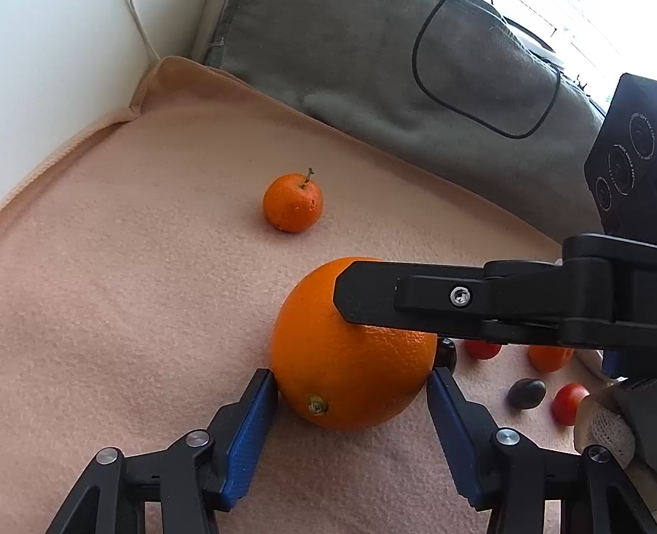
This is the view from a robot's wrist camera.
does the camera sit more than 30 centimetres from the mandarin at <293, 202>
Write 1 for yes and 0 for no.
0
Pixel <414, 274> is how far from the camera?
~8.5 centimetres
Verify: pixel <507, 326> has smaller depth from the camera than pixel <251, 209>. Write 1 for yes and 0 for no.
1
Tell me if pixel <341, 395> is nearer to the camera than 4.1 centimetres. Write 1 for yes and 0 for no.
0
